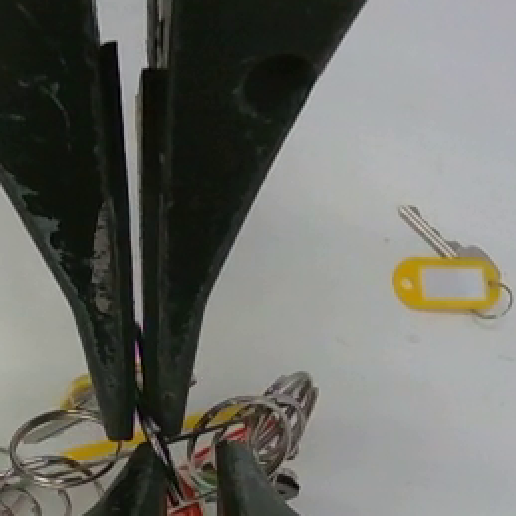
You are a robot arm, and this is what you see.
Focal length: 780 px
<question>please estimate depth for the yellow key tag at column 427, row 283
Tell me briefly.</question>
<answer>Around 322 mm.</answer>
<question>In the real world, how wide is the yellow key tag at column 427, row 283? Tell me briefly.</question>
<answer>Maybe 22 mm.</answer>
